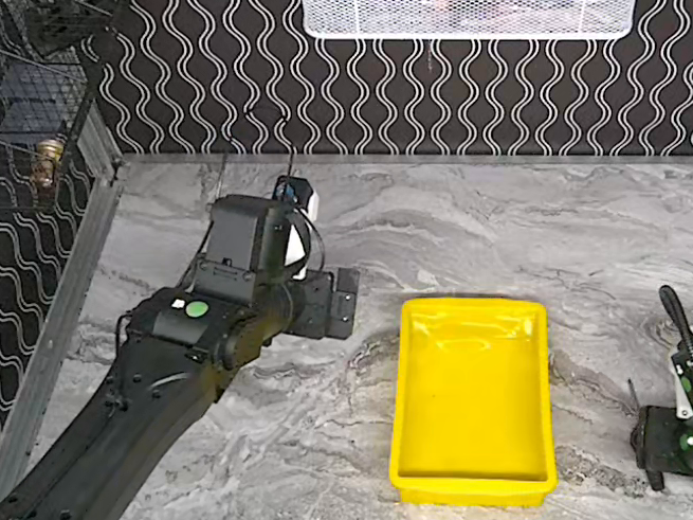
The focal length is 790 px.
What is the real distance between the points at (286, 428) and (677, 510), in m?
0.465
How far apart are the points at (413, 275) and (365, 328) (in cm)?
10.5
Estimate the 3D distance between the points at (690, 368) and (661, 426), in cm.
11.5
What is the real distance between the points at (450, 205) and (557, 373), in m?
0.310
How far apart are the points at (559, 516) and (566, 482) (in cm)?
4.0
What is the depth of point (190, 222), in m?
1.148
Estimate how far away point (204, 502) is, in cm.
89.6
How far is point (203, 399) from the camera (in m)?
0.553
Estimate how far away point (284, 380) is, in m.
0.991
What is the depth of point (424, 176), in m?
1.214
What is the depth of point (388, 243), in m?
1.133
